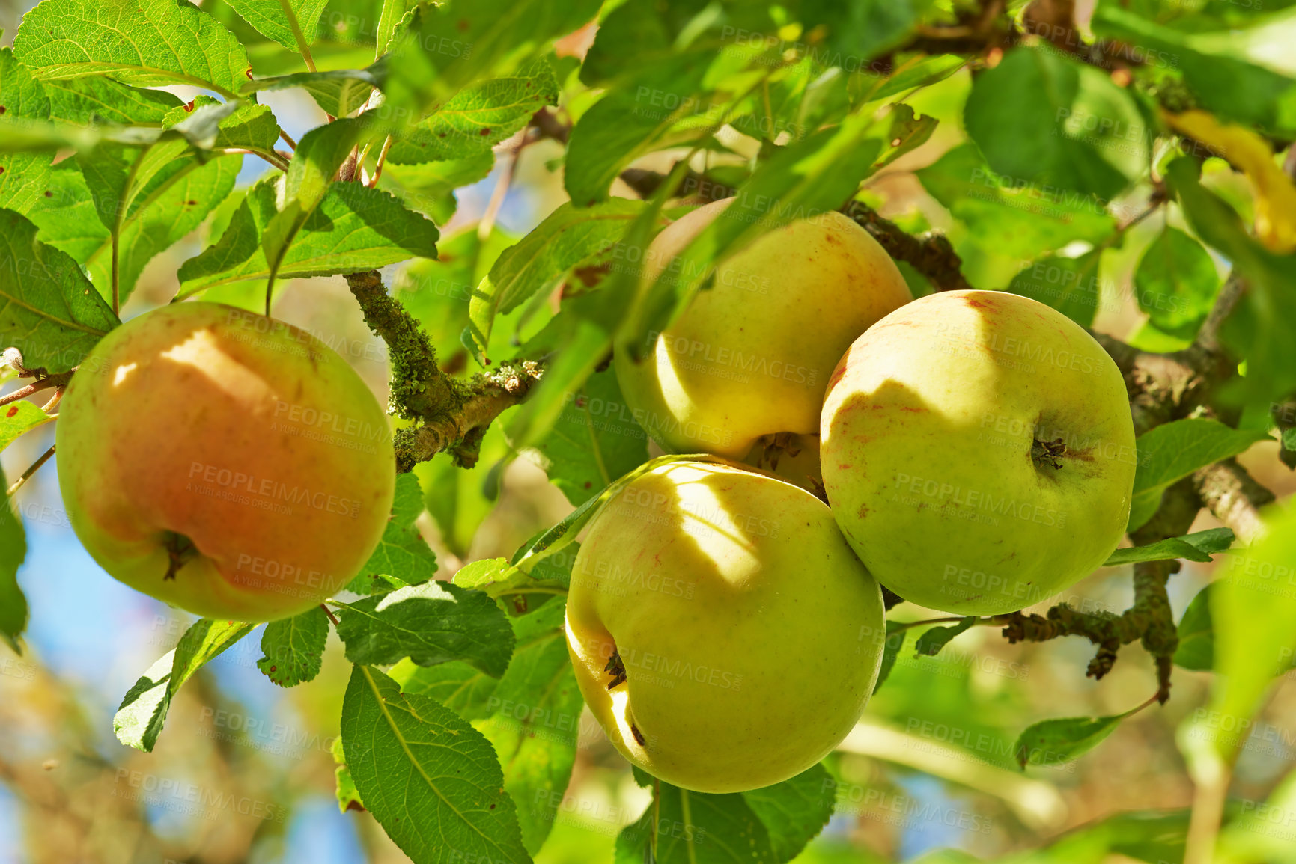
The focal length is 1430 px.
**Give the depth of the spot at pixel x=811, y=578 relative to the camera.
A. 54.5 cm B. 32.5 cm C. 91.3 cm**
B

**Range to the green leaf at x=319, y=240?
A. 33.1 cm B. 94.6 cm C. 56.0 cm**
A

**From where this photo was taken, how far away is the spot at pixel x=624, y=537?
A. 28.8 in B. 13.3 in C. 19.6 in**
B

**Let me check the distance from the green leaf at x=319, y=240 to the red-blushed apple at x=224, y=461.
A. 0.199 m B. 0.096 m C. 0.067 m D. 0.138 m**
C

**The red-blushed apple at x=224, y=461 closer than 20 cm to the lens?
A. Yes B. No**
B

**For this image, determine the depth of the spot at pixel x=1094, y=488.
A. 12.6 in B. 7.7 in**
A

